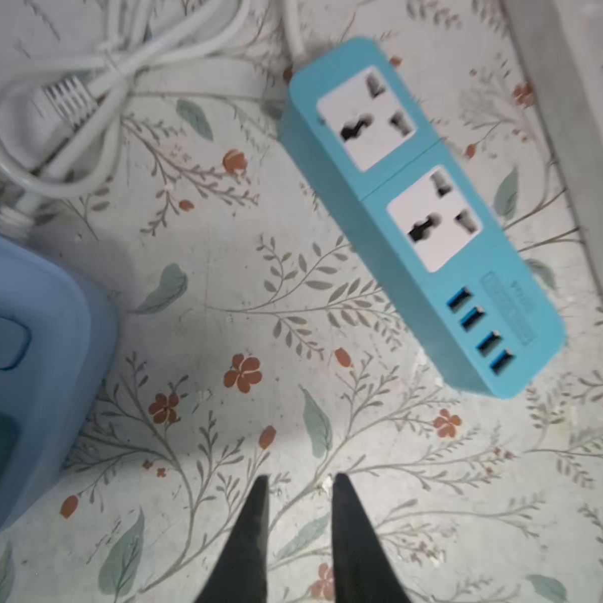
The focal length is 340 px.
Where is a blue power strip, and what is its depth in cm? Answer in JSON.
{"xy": [408, 210], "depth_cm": 14.4}
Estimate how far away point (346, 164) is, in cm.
14.1
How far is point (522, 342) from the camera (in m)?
0.148
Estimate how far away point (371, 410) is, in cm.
16.4
